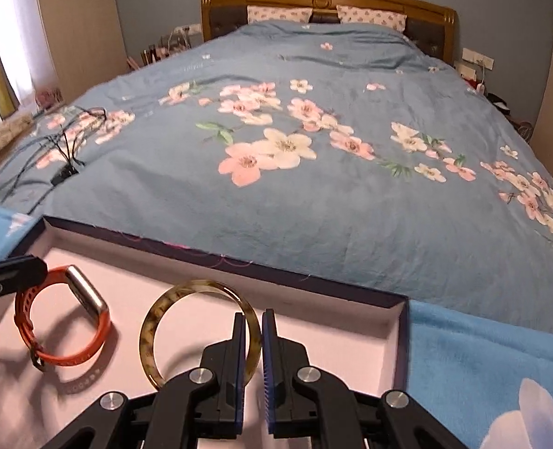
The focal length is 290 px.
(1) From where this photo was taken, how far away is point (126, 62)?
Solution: approximately 85.9 inches
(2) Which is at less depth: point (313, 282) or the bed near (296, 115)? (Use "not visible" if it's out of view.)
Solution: point (313, 282)
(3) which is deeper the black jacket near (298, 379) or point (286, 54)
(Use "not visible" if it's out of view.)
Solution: not visible
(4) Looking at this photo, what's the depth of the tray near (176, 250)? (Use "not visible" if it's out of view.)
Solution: approximately 6.7 inches
